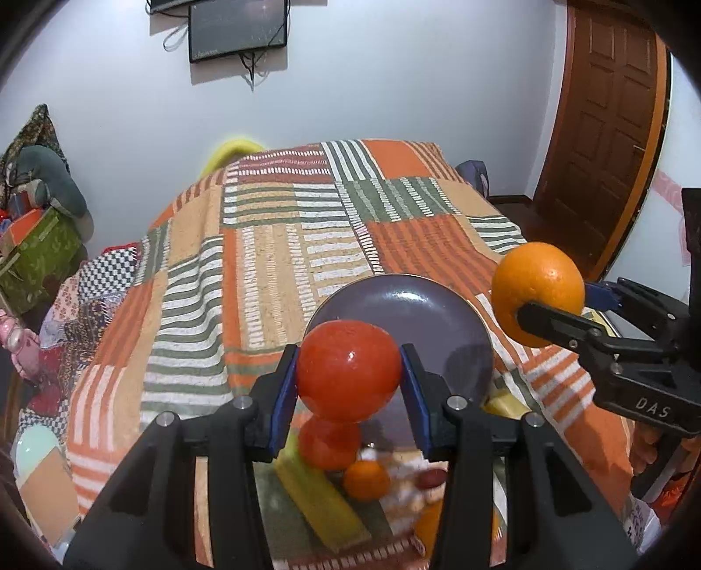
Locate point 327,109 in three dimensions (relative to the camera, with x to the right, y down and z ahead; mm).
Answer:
(-113, -791, 1041)

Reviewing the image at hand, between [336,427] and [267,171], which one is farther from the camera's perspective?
[267,171]

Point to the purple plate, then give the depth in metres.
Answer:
[421, 307], 0.298 metres

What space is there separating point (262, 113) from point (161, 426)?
48.74 inches

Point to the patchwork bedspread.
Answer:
(281,246)

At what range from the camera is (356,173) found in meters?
0.51

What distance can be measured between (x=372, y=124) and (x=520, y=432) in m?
1.37

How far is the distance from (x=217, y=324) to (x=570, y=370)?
0.42 m

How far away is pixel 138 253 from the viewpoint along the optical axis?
41.1cm

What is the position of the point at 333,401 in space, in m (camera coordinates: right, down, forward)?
(-0.007, 0.042, 0.090)

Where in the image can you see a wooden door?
(614, 132)

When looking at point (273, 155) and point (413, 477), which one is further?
point (273, 155)

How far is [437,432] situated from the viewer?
0.224 ft

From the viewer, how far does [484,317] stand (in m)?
0.30

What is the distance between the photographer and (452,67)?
101.0 cm

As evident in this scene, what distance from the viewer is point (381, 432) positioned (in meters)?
0.21

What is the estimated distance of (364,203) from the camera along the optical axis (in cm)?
45.0

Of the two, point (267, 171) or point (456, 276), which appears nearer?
point (456, 276)

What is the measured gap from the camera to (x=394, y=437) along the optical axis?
0.669 feet

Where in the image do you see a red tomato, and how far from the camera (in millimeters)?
(349,369), 91 millimeters

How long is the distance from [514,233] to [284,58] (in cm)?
109.2
